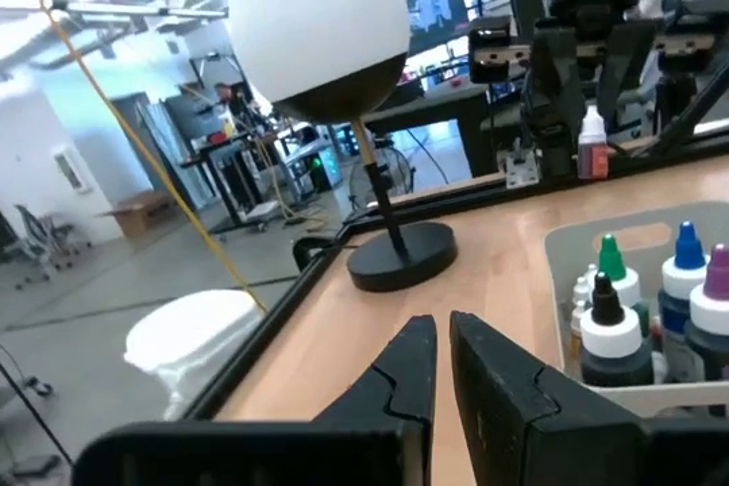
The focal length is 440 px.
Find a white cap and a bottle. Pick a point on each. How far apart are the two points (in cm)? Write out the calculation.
White cap: at (725, 317), depth ~ 20.7 cm
Bottle: at (617, 350), depth ~ 22.0 cm
Gap across the image ~ 4.9 cm
Depth gap = 22.0 - 20.7 = 1.3 cm
Distance = sqrt(gap across the image**2 + depth gap**2) = sqrt(4.9**2 + 1.3**2) = 5.1 cm
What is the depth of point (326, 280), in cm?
65.1
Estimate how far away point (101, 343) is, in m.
3.01
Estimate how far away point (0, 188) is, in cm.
517.4
